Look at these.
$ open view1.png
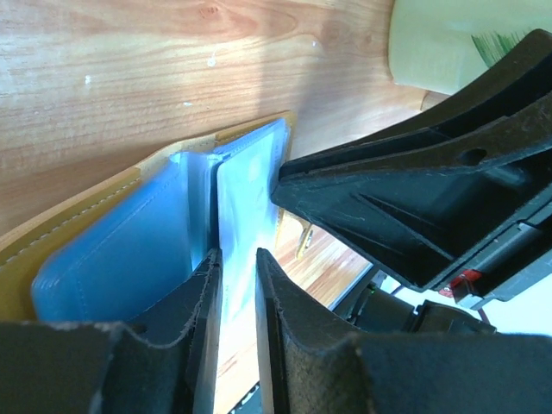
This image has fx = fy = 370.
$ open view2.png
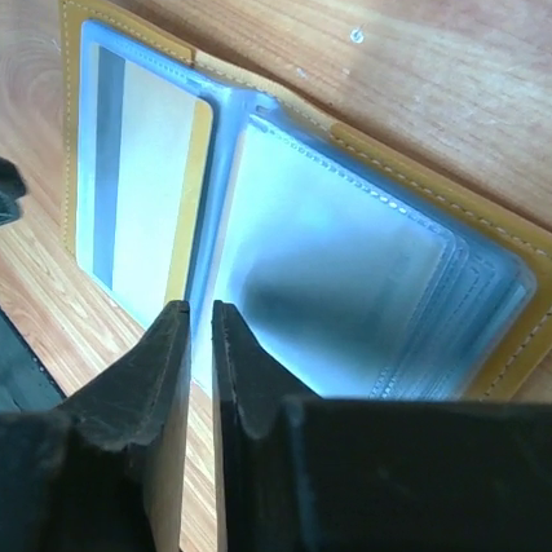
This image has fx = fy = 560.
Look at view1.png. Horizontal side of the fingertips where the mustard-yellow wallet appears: left
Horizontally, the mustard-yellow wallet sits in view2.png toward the right.
